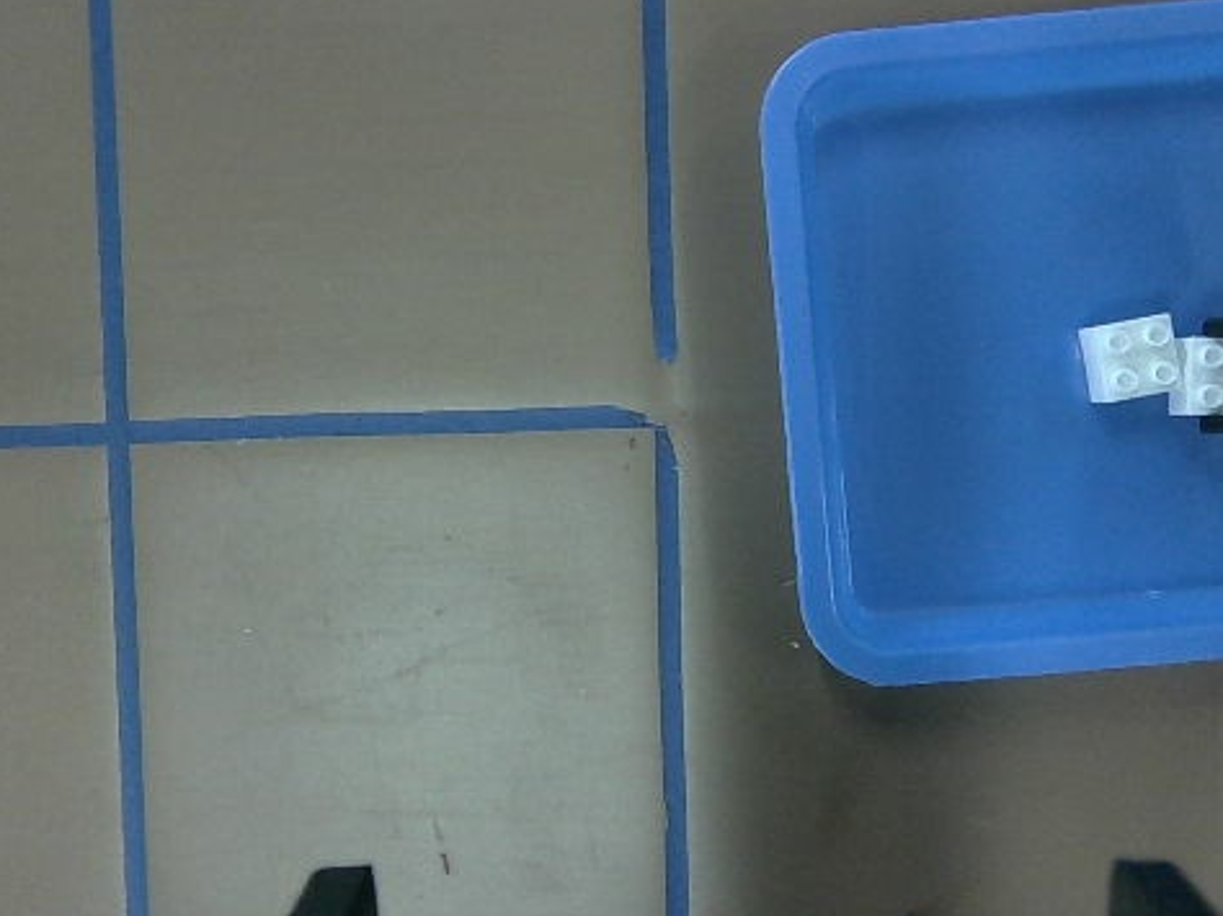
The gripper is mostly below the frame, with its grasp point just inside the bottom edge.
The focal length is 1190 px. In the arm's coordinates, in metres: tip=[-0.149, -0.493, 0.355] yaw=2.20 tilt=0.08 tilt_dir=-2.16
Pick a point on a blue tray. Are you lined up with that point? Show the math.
Blue tray: at (992, 184)
Spot straight below the gripper: (709, 549)
Gap right in the picture ≈ 0.123 m
Gap up in the picture ≈ 0.157 m
Picture right, in the arm's axes = (cos(yaw), sin(yaw)) = (cos(2.20), sin(2.20)) = (-0.589, 0.808)
Picture up, in the arm's axes = (-sin(yaw), cos(yaw)) = (-0.808, -0.589)
Move = gap right × picture right + gap up × picture up = 0.123 × (-0.589, 0.808) + 0.157 × (-0.808, -0.589) = (-0.199, 0.007) m
Target = tip + move = (-0.149, -0.493) + (-0.199, 0.007) = (-0.348, -0.486) m
Distance to move = √((-0.199)² + 0.007²) = 0.199 m
Lined up (within 0.02 m)? 0.199 ≥ 0.02, so no
